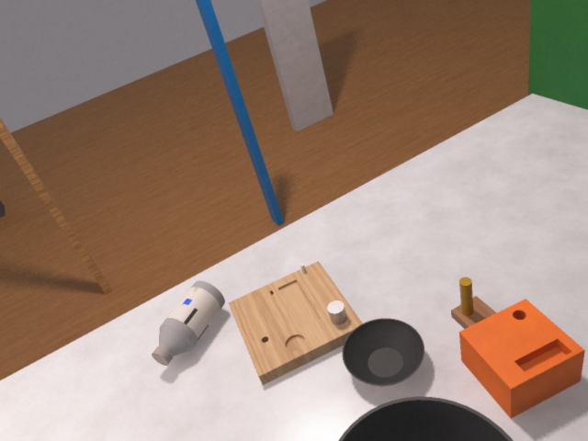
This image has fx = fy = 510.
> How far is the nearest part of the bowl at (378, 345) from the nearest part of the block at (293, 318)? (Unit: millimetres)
~10 mm
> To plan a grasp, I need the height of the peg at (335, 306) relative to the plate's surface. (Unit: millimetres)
~26 mm
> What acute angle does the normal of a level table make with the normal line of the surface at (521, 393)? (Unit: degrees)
~90°
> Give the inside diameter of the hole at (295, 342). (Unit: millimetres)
~31 mm
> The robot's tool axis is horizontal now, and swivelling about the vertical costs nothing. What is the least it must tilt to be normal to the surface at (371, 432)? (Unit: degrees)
~10°
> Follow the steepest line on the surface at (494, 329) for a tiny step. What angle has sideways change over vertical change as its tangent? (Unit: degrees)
~90°
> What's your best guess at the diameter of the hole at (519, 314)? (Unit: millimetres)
~16 mm
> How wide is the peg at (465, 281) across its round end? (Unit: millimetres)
~16 mm
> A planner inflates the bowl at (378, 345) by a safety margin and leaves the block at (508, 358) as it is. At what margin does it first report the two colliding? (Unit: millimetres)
~46 mm
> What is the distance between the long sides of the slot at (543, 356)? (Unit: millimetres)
~22 mm
